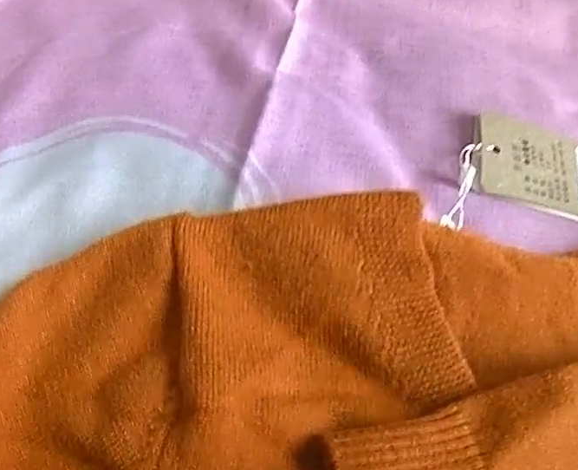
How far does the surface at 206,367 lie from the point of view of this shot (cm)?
The z-distance from the camera to the surface at 206,367 is 13.9 cm.
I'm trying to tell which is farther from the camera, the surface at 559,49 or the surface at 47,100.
Given the surface at 559,49 and the surface at 47,100, the farther one from the lens is the surface at 559,49.
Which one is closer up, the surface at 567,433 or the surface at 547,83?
Looking at the surface at 567,433 and the surface at 547,83, the camera sits closer to the surface at 567,433.
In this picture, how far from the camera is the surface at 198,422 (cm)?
The range from the camera to the surface at 198,422 is 12.9 cm.
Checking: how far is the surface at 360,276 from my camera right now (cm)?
Measured from the camera, the surface at 360,276 is 15.8 cm away.
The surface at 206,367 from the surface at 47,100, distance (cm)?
The direct distance between the surface at 206,367 and the surface at 47,100 works out to 16.9 cm.
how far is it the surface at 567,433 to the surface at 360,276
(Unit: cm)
Taking depth into account, the surface at 567,433 and the surface at 360,276 are 7.8 cm apart.
